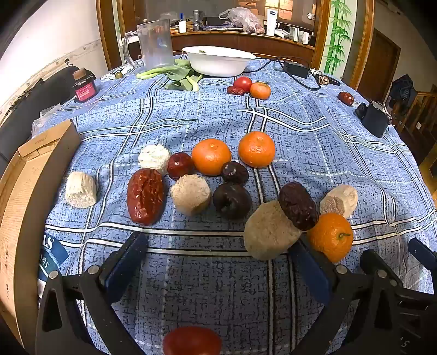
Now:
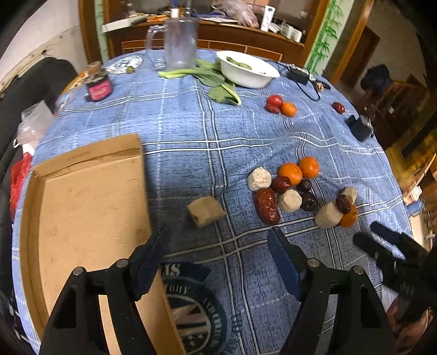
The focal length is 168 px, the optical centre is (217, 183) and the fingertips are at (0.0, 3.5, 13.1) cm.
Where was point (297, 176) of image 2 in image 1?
[210, 155]
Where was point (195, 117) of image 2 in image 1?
[134, 105]
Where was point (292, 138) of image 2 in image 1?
[241, 112]
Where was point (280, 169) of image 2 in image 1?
[195, 148]
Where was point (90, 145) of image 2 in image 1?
[46, 131]
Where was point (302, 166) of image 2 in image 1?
[240, 145]
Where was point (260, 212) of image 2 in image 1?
[127, 202]
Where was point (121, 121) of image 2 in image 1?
[80, 115]
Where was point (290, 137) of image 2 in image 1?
[238, 112]
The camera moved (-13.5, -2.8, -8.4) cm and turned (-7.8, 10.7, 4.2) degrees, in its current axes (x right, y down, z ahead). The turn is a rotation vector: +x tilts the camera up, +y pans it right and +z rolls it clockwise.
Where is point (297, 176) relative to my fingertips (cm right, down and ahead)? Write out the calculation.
Match in image 1: (210, 155)
Lens distortion: small
Without the rotation = (210, 155) rotated by (7.8, -10.7, -4.2) degrees = (174, 131)
Shift in x = 174 - 297 = -123 px
Pixels from centre = 174 - 217 = -43 px
Depth = (focal length * move right - pixels from centre * move ahead) / shift = (168 * (-13.5) - (-43) * (-8.4)) / (-123) = (-2268 - 361.2) / (-123) = -2629.2 / (-123) = 21.4 cm
Right of the camera ≈ 11.1 cm
Down from the camera ≈ -1.0 cm
From the fingertips = (right, down, depth) - fingertips = (11.1, -1.0, 21.4) - (0.0, 3.5, 13.1) = (11.1, -4.5, 8.3) cm
Would closing now pinch that exact spot? no
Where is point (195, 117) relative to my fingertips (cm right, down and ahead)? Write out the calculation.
Match in image 1: (134, 105)
Lens distortion: too large to triangulate
Depth by eye ≈ 25.3 cm
Right of the camera ≈ -3.7 cm
Down from the camera ≈ -10.7 cm
From the fingertips = (right, down, depth) - fingertips = (-3.7, -10.7, 25.3) - (0.0, 3.5, 13.1) = (-3.7, -14.2, 12.2) cm
Would closing now pinch that exact spot? no
